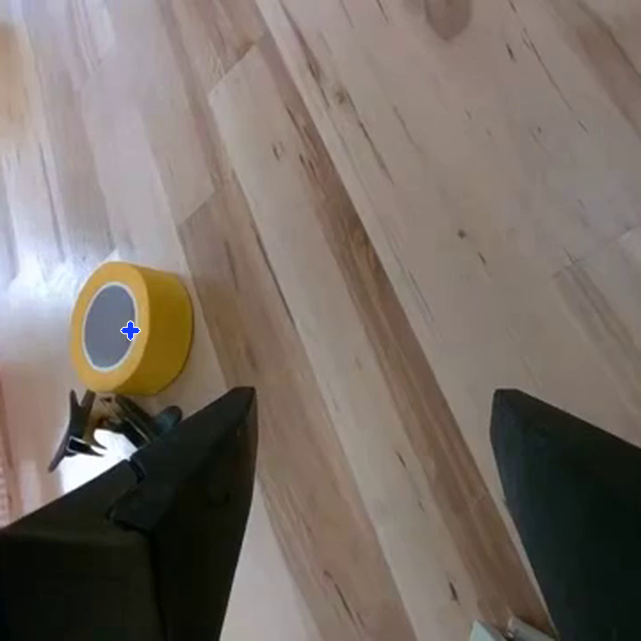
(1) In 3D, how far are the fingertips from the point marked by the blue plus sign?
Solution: 175 mm
